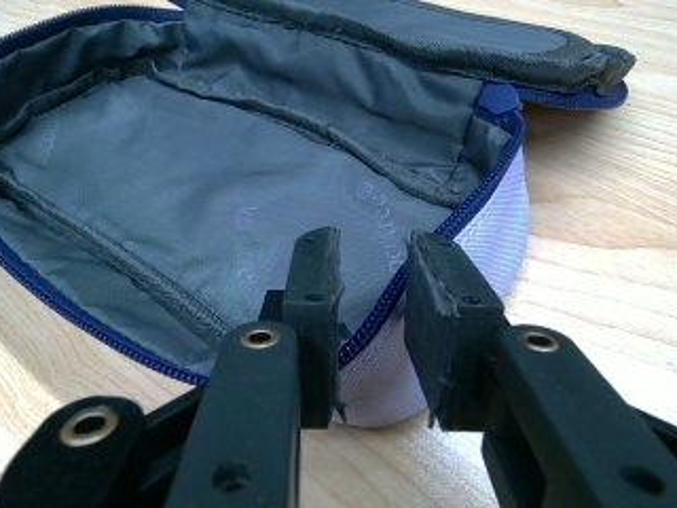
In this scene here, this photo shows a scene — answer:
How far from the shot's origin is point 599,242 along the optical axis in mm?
161

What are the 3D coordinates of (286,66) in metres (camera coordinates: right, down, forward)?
(-0.022, -0.080, 0.195)

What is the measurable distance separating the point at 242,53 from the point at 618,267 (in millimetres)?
174

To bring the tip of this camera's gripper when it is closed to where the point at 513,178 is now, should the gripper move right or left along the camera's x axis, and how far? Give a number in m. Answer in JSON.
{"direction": "right", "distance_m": 0.039}

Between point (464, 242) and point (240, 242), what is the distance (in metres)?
0.085

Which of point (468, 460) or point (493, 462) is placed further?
point (468, 460)

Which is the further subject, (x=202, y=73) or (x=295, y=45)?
(x=202, y=73)

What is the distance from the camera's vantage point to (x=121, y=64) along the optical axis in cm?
21.7

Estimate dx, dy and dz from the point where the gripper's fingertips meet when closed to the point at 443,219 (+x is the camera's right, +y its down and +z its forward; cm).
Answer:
(2.8, -1.9, 4.9)

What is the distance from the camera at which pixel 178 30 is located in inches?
8.57

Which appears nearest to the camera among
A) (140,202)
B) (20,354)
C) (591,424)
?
(591,424)

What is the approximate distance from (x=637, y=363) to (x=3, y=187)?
232 millimetres

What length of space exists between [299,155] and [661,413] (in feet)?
0.483

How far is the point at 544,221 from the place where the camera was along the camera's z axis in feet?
0.551

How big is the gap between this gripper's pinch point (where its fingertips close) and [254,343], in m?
0.049

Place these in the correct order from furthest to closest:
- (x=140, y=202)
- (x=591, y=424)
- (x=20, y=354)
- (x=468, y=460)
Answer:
(x=140, y=202) → (x=20, y=354) → (x=468, y=460) → (x=591, y=424)

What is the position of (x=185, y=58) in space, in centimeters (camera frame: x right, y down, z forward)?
(-7.4, -9.5, 22.1)

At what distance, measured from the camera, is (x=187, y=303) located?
0.462ft

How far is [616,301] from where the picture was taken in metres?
0.146

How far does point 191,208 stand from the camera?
171 millimetres

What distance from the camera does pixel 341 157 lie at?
185 millimetres

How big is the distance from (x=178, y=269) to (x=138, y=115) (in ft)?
0.303

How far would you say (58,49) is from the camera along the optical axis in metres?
0.196

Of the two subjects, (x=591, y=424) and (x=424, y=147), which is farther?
(x=424, y=147)

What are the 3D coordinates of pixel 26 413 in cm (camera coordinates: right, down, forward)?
(-9.3, 4.8, 13.5)

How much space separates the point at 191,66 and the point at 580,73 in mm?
168

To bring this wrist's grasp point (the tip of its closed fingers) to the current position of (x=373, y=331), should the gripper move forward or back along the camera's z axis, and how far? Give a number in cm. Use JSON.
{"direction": "back", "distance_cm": 1.9}
